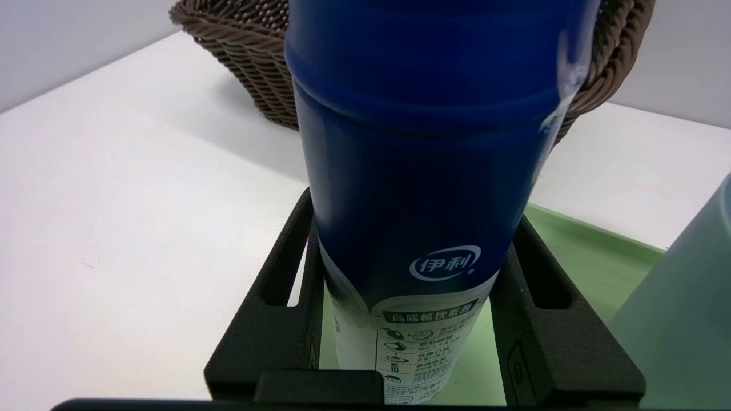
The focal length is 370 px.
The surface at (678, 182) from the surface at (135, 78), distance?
52.8cm
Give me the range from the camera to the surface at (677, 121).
29.8cm
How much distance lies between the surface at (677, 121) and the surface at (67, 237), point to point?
47.3cm
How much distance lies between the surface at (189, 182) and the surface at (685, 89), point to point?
39.5cm
